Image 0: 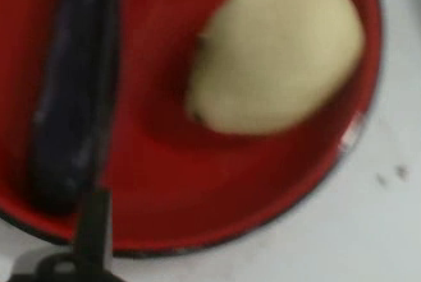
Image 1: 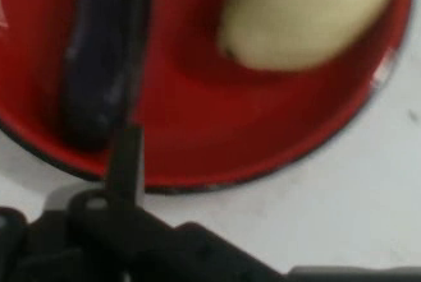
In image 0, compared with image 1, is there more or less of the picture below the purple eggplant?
less
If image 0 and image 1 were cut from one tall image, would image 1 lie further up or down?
down
